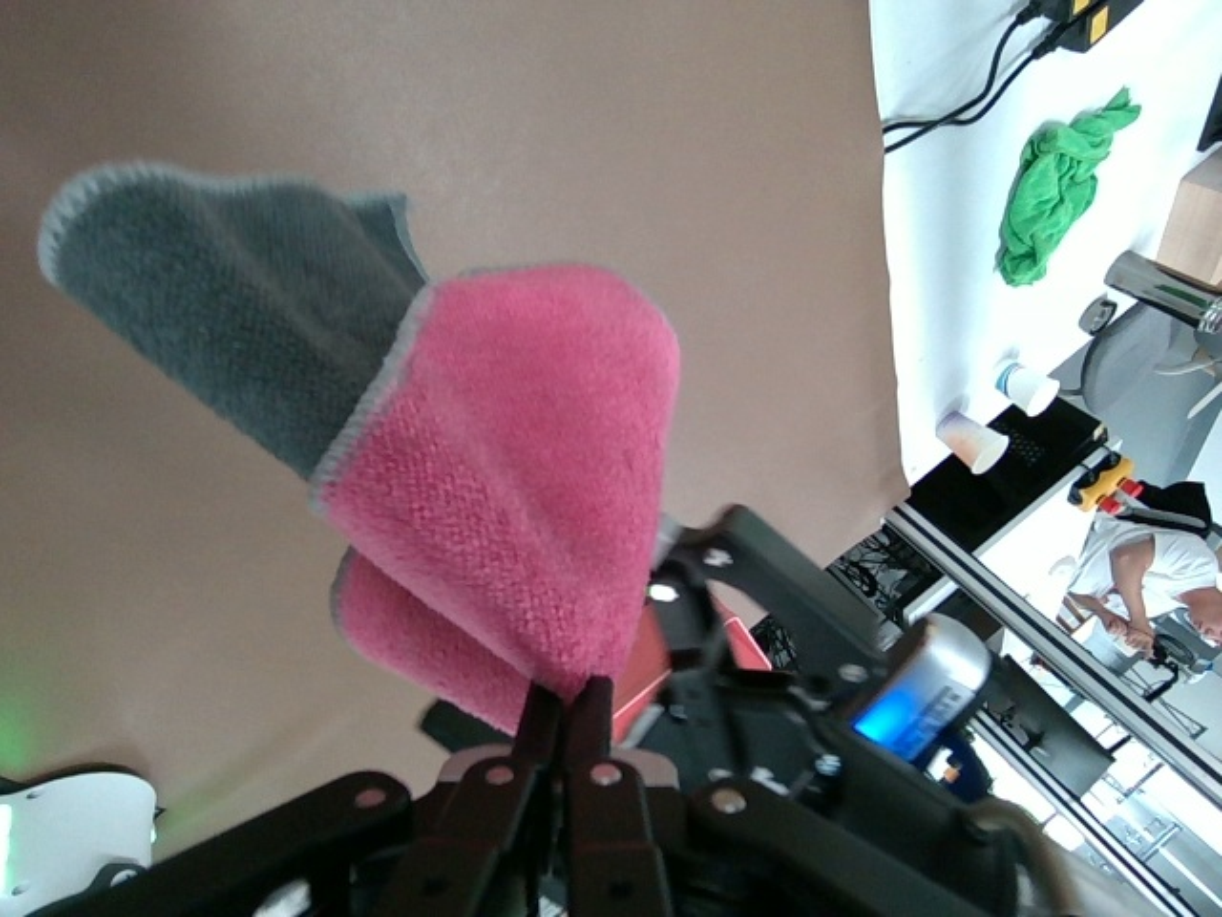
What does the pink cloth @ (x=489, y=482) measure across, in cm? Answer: 6.9 cm.
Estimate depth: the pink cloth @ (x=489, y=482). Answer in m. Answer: 0.148 m.
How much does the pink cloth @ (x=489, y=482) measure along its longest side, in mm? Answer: 103 mm.
